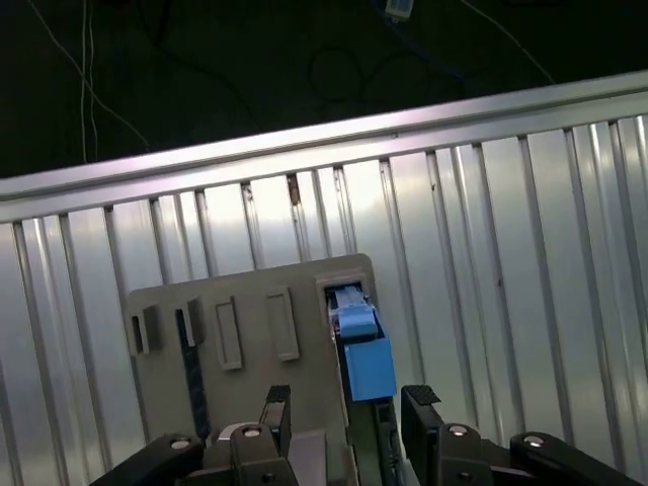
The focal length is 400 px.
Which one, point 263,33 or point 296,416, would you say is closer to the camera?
point 296,416

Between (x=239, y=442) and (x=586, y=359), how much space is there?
34.9cm

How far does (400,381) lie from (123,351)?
0.787 ft

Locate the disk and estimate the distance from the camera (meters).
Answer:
[361,355], 0.183 meters

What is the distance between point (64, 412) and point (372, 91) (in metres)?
1.089

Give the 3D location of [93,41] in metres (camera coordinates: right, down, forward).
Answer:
(-0.675, -0.612, 1.177)

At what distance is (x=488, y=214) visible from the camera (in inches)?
13.53

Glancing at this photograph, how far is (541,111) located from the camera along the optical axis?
0.340 metres

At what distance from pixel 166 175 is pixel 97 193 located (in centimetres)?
6.1

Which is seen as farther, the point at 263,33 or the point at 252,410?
the point at 263,33

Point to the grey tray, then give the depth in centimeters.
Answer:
[254, 294], 33.4 centimeters

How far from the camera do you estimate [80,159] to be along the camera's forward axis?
3.910 ft

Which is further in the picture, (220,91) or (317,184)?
(220,91)

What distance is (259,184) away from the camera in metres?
0.342

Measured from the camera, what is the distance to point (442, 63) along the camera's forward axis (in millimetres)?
1169

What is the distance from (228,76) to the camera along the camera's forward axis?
1178 mm

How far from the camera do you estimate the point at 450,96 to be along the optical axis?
1172 millimetres

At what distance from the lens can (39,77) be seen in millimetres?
1185

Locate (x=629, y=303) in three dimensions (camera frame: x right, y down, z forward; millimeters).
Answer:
(265, 48, 342)
